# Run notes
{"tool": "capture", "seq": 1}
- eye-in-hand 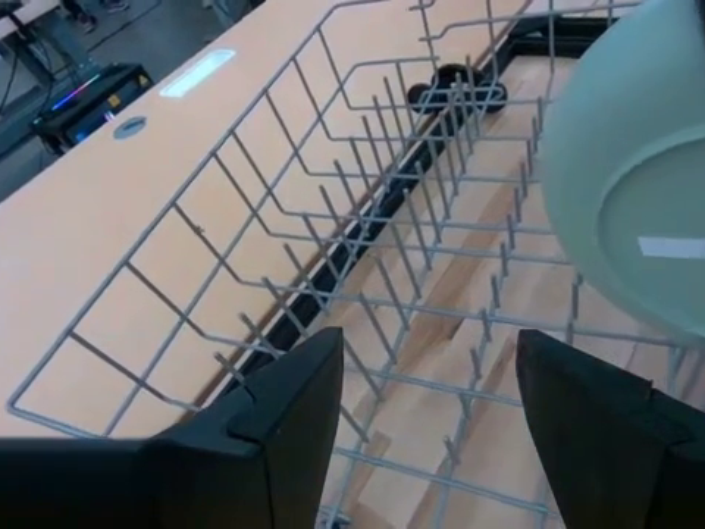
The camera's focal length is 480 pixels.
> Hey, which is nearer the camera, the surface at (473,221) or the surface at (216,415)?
surface at (216,415)
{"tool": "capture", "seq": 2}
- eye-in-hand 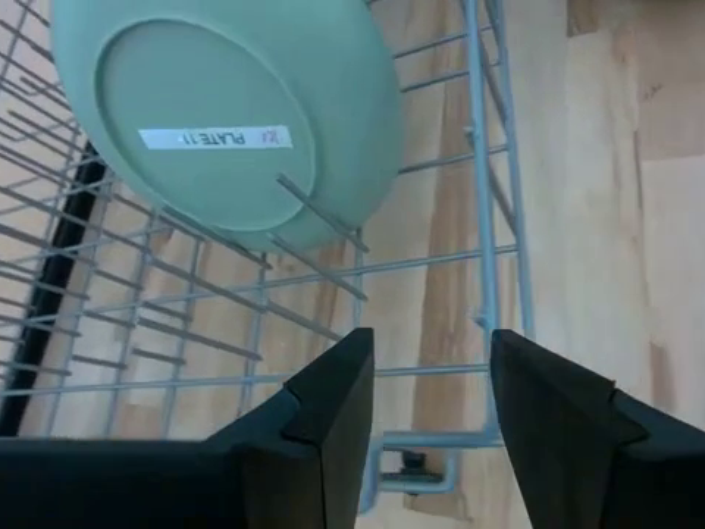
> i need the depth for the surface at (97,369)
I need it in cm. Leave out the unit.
44.9
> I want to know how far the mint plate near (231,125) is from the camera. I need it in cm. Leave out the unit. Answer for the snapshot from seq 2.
23.5
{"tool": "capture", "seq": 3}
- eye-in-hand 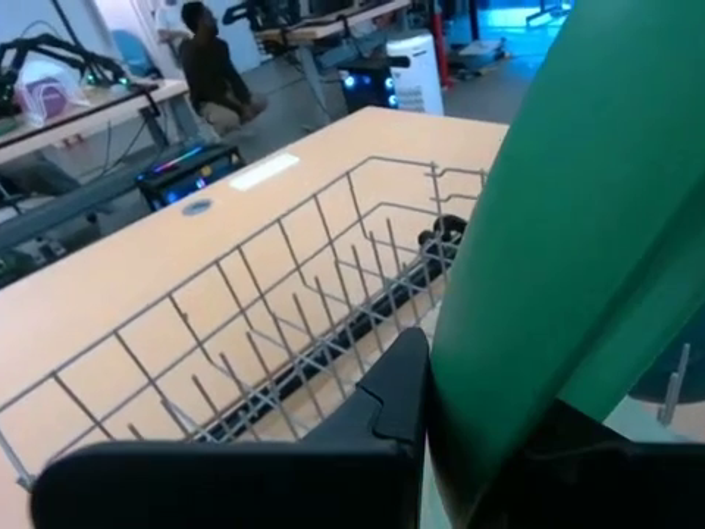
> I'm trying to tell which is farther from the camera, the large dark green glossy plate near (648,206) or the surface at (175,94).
surface at (175,94)
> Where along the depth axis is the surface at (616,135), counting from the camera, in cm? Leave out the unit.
5.4
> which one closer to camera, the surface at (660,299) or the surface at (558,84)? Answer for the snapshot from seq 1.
surface at (660,299)
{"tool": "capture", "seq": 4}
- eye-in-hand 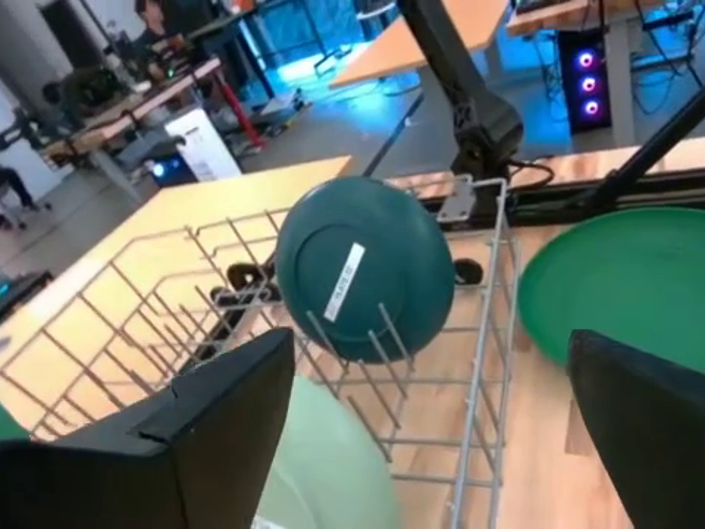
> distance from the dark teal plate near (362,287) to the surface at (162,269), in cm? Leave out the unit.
71.8
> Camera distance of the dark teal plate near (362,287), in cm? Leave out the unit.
45.2
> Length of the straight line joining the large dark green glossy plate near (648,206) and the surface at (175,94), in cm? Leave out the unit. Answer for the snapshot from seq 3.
252.1
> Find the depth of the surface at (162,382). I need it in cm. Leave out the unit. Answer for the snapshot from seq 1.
50.2
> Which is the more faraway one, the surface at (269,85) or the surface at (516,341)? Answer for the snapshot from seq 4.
surface at (269,85)
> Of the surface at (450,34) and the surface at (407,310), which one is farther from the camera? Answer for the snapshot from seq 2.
surface at (450,34)
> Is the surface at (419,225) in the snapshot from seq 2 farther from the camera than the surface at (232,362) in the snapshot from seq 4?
yes
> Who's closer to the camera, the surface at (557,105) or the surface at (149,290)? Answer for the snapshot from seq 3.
surface at (557,105)
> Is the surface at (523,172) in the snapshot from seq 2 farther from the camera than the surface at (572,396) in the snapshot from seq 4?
no
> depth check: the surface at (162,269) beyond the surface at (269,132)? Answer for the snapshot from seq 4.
no
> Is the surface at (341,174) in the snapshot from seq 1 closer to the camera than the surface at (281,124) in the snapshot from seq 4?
yes
